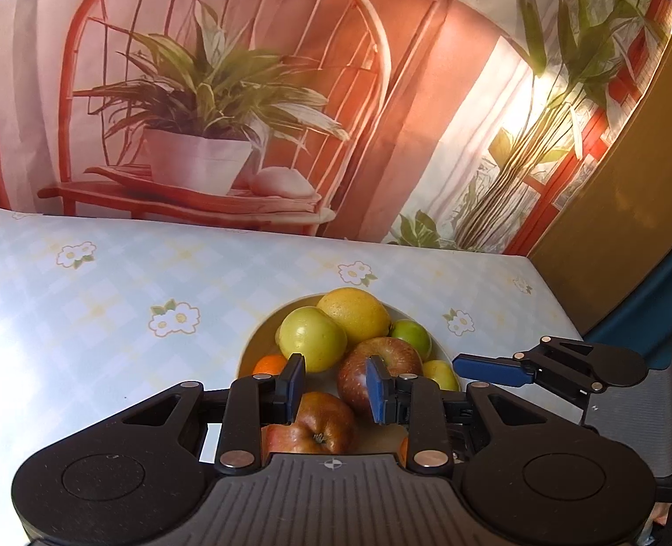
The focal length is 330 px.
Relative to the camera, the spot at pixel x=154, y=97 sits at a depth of 29.6 centimeters.
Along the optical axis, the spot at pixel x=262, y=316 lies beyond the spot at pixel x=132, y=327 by 5.4 centimeters.
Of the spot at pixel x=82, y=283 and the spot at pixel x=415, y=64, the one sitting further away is the spot at pixel x=415, y=64.
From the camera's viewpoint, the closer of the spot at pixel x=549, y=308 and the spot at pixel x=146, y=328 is the spot at pixel x=146, y=328.
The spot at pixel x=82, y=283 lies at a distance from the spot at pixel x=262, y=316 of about 17.8 centimeters.
